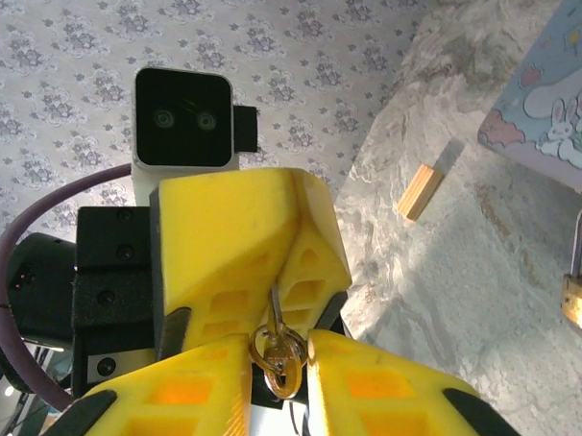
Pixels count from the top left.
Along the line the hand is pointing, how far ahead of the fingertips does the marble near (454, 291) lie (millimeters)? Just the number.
197
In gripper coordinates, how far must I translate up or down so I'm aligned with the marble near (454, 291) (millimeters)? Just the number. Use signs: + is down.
135
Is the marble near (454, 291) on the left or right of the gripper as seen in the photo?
right
